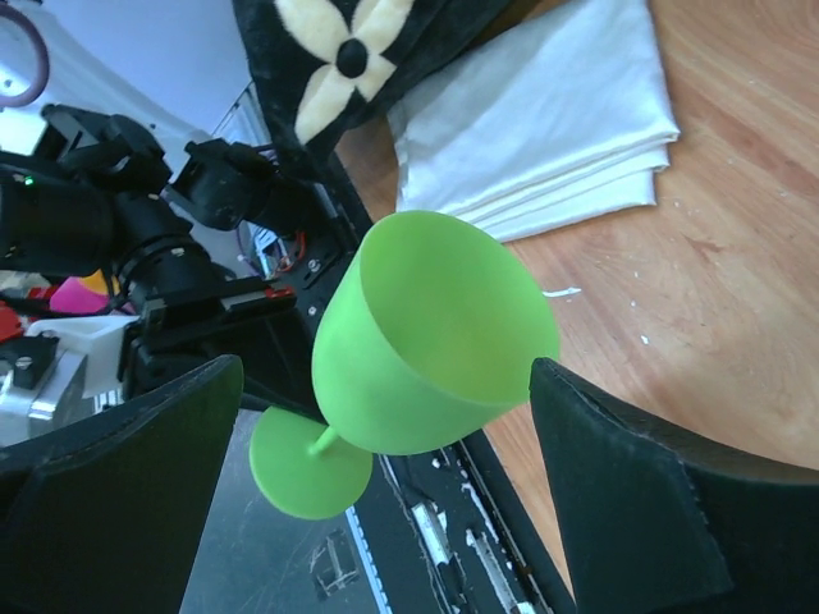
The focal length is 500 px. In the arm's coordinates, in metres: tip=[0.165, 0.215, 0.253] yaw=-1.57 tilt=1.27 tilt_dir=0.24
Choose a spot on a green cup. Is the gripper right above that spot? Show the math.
Green cup: at (437, 322)
Going straight down, the gripper lands at: (396, 372)
Gap right in the picture ≈ -0.009 m, ignoring height (the point only appears right of the landing spot because of the viewpoint)
Gap up in the picture ≈ 0.026 m
Picture right, in the arm's axes = (cos(yaw), sin(yaw)) = (cos(-1.57), sin(-1.57)) = (0.001, -1.000)
Picture up, in the arm's axes = (-sin(yaw), cos(yaw)) = (1.000, 0.001)
Move = gap right × picture right + gap up × picture up = -0.009 × (0.001, -1.000) + 0.026 × (1.000, 0.001) = (0.026, 0.009) m
New position = tip + move = (0.165, 0.215) + (0.026, 0.009) = (0.191, 0.224) m
Length of the move = √(0.026² + 0.009²) = 0.028 m
Lined up (within 0.02 m)? 0.028 ≥ 0.02, so no
